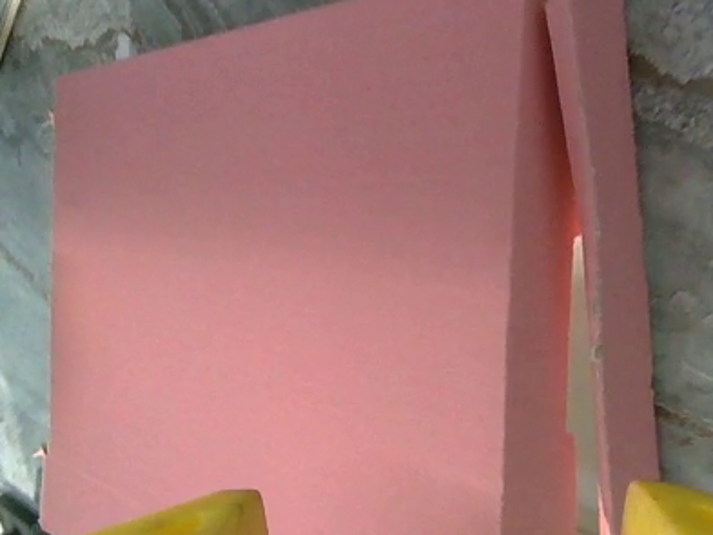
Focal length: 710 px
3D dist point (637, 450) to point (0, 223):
0.380 m
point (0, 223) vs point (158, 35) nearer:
point (158, 35)
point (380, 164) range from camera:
0.140 m
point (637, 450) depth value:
0.141 m
